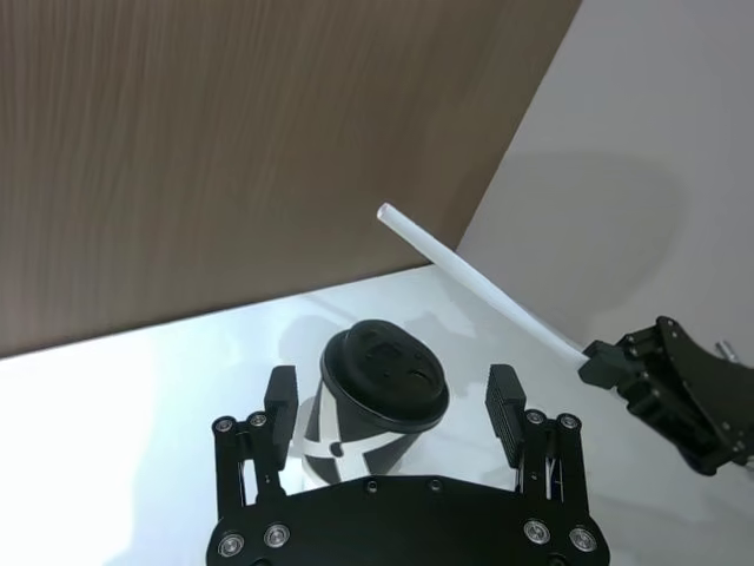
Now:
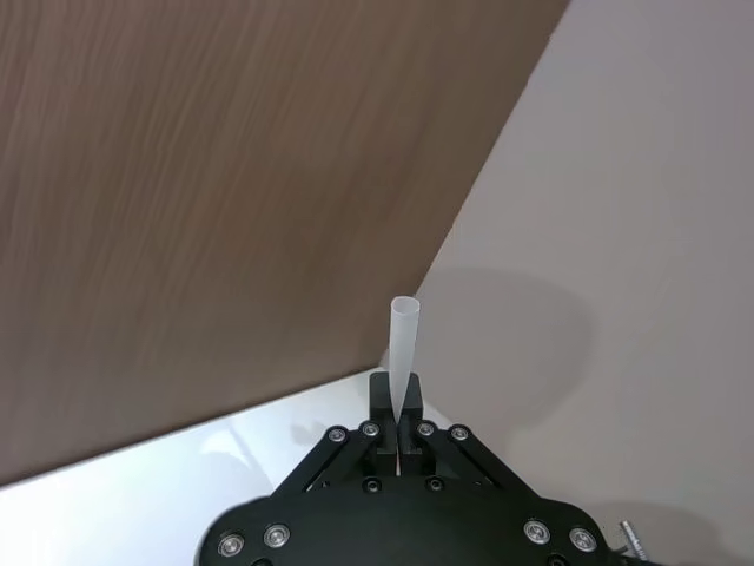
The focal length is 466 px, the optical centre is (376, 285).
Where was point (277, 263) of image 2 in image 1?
[363, 130]
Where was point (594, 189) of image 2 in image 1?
[692, 48]
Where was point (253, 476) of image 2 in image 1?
hidden
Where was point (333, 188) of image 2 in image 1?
[416, 50]
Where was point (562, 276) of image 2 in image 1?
[649, 150]
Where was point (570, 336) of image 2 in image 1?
[655, 213]
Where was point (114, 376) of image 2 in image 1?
[226, 231]
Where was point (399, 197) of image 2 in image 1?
[479, 67]
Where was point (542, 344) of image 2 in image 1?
[624, 224]
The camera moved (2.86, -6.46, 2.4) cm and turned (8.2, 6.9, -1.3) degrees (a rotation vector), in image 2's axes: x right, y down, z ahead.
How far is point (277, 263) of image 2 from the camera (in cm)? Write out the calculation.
Match in image 1: (363, 130)
Lens distortion: small
Without the rotation = (363, 130) rotated by (-8.2, -6.9, 1.3) degrees = (310, 199)
Parallax in y = 199 − 263 = -64 px
Pixels from centre = 199 − 285 = -86 px
Depth = (focal length × move down − pixels from centre × move ahead) / parallax = (466 × (-6.46) − (-86) × 2.4) / (-64) = (-3010.36 − (-206.4)) / (-64) = -2803.96 / (-64) = 43.8 cm
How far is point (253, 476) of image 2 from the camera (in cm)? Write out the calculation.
Match in image 1: hidden, so can't triangulate
Depth ≈ 43.3 cm
